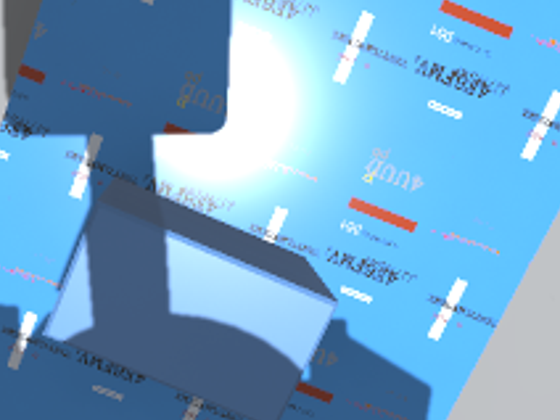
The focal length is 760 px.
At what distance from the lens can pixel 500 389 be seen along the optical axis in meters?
0.267

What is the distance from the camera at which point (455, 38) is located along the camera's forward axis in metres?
0.227

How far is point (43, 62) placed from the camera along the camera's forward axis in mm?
213

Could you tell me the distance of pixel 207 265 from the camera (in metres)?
0.173

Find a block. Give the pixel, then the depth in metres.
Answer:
(191, 302), 0.174 metres

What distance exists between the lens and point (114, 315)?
0.172m

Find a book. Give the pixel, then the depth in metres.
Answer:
(281,136), 0.225 metres

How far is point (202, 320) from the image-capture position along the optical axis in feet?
0.575

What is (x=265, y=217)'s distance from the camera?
0.228 metres
